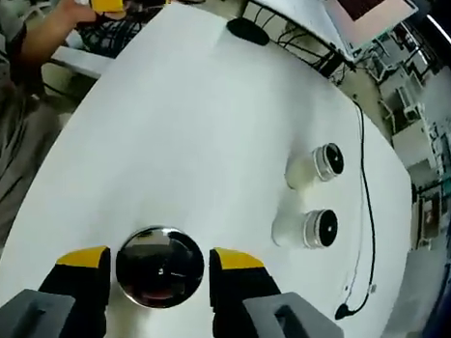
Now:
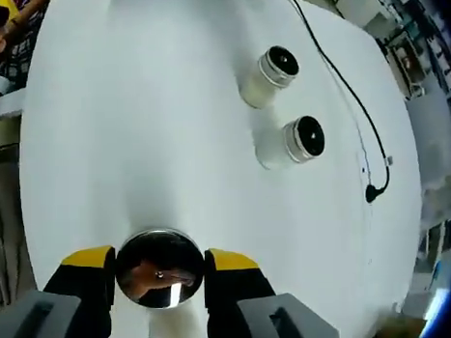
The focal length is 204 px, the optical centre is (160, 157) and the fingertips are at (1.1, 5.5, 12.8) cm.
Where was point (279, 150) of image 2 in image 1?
[295, 230]
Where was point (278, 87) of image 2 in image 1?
[319, 178]
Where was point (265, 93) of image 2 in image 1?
[306, 178]
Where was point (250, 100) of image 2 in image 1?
[290, 180]
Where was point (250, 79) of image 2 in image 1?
[299, 161]
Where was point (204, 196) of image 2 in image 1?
[213, 237]
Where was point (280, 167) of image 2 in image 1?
[290, 245]
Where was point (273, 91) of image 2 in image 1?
[312, 180]
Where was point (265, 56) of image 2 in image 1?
[322, 148]
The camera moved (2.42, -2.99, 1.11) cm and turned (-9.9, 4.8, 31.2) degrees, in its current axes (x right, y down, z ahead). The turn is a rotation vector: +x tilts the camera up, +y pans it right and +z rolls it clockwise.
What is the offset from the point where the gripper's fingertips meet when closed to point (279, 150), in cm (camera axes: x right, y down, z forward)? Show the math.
Same point in image 1: (295, 230)
Lens distortion: significant, but it mostly cancels in the depth
Corrected for the turn = (295, 230) rotated by (9.9, -4.8, -31.2) degrees = (278, 122)
Parallax in y = 122 − 150 = -28 px
Pixels from centre = 122 − 157 = -35 px
Depth = (focal length × move down − pixels from centre × move ahead) ÷ parallax = (204 × (-2.99) − (-35) × 1.11) ÷ (-28) = (-609.96 − (-38.85)) ÷ (-28) = -571.11 ÷ (-28) = 20.4 cm
Right of the camera ≈ 13.5 cm
Down from the camera ≈ -0.8 cm
Offset = (right, down, depth) − fingertips = (13.5, -0.8, 20.4) − (1.1, 5.5, 12.8) = (12.4, -6.3, 7.6) cm
Is that point where the fingertips would close? no
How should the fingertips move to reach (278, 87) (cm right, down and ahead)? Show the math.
Same point in image 1: (319, 178)
Lens distortion: too large to triangulate
Depth ≈ 20.3 cm
Right of the camera ≈ 14.0 cm
Down from the camera ≈ -8.3 cm
Offset = (right, down, depth) − fingertips = (14.0, -8.3, 20.3) − (1.1, 5.5, 12.8) = (12.9, -13.8, 7.5) cm
Is that point where the fingertips would close? no
